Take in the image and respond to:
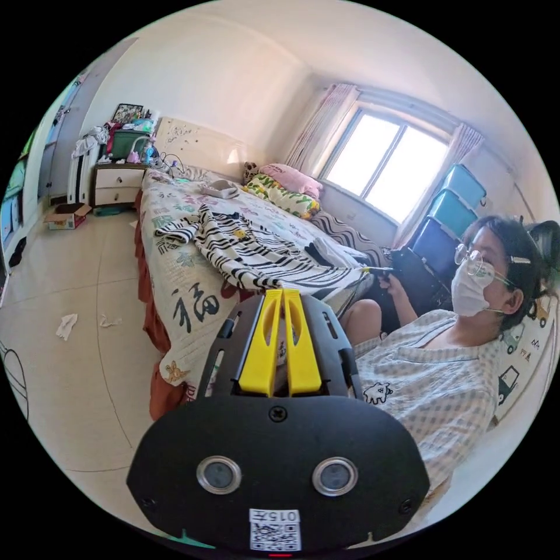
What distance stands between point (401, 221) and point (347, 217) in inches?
27.71

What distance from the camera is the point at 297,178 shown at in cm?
175.5

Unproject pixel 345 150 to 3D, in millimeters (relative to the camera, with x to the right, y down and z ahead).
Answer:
(959, -2036, 1883)

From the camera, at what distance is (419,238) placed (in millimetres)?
1026

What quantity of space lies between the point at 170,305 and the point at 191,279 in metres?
0.077

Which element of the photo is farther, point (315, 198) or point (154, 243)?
point (315, 198)

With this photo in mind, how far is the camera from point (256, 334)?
8.3 centimetres

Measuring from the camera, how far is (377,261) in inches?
57.30

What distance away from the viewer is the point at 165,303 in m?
0.312

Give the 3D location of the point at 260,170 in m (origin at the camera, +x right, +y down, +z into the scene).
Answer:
(-0.313, -1.609, 1.960)

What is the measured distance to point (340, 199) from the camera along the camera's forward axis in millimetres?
1915

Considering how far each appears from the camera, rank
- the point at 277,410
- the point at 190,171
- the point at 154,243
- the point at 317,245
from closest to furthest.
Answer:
the point at 277,410, the point at 154,243, the point at 317,245, the point at 190,171

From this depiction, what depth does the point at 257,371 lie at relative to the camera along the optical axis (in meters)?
0.065

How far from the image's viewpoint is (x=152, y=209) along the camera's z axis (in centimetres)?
53.7

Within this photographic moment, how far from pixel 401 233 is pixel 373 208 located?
0.515 m

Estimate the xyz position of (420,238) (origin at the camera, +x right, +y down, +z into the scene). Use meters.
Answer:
(1.128, -0.379, 1.024)

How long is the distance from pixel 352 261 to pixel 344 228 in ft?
3.212

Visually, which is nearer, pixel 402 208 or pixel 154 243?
pixel 154 243

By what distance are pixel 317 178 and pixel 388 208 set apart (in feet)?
3.857

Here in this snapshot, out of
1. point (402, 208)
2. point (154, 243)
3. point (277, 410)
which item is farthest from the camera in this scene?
point (402, 208)

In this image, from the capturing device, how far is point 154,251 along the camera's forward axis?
39.1 centimetres

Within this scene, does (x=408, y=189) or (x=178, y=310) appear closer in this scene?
(x=178, y=310)

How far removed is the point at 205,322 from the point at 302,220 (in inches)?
63.56
